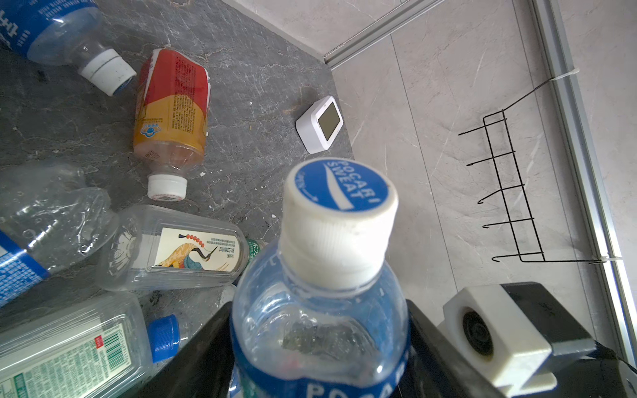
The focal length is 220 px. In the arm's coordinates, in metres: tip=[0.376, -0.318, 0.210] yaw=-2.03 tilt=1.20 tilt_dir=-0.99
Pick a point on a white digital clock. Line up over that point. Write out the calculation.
White digital clock: at (319, 125)
Where the gripper would land: (141, 314)
Error right in the image: about 0.192 m
Error up in the image: about 0.310 m
Image right, in the arm's axes = (cos(yaw), sin(yaw)) = (cos(-2.03), sin(-2.03)) = (-0.443, -0.896)
Image up, in the arm's axes = (-sin(yaw), cos(yaw)) = (0.896, -0.443)
Move = error right * image right + error up * image up = 0.192 * (-0.443, -0.896) + 0.310 * (0.896, -0.443) = (0.193, -0.309) m
Goal = tip + move = (0.376, -0.318) + (0.193, -0.309) = (0.569, -0.627) m
Length of the move = sqrt(0.193^2 + (-0.309)^2) = 0.364 m
Already lined up (within 0.02 m)? 0.364 >= 0.02, so no
